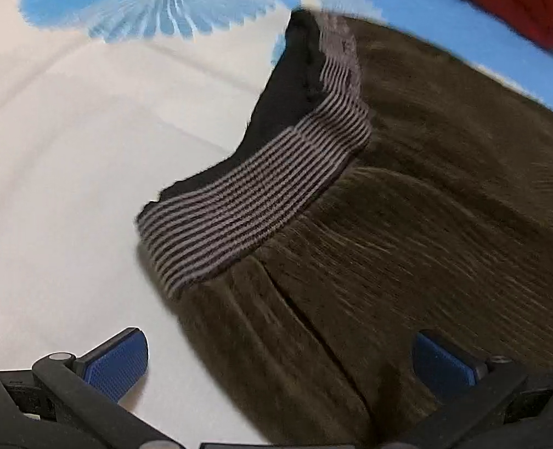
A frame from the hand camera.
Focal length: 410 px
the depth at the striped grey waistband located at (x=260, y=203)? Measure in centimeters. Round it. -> 20
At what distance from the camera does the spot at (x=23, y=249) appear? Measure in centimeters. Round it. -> 19
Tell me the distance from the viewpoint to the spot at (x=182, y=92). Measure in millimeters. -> 282
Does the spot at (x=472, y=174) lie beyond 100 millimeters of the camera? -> yep
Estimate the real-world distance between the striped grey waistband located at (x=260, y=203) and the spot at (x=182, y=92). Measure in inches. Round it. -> 5
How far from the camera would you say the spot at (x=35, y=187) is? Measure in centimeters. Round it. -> 21
